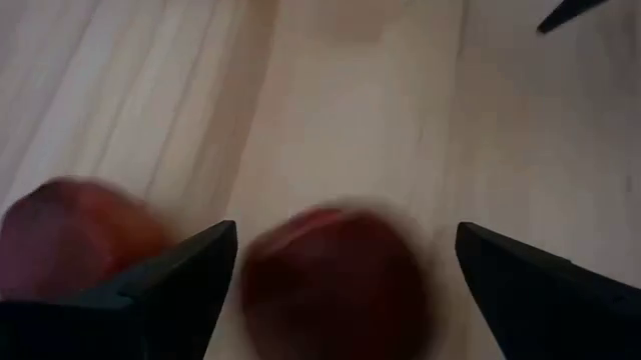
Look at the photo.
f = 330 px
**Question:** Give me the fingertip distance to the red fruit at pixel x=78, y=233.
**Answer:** The gap from the gripper tips to the red fruit at pixel x=78, y=233 is around 113 mm.

